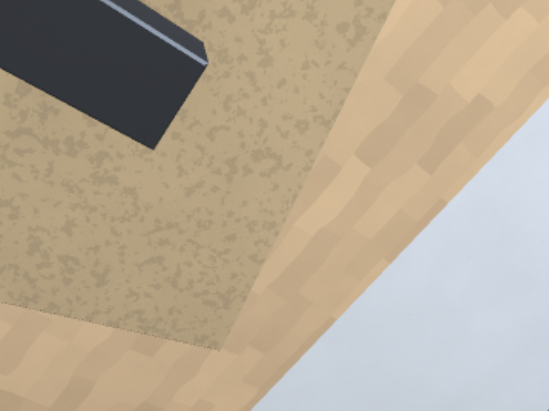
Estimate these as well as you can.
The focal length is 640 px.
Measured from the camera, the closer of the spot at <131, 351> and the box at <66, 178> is the box at <66, 178>.
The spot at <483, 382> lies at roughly 42.5 cm from the camera.
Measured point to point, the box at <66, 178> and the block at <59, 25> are 5.9 cm apart.
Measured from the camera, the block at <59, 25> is 16.5 cm away.
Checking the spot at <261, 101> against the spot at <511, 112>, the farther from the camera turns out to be the spot at <511, 112>.
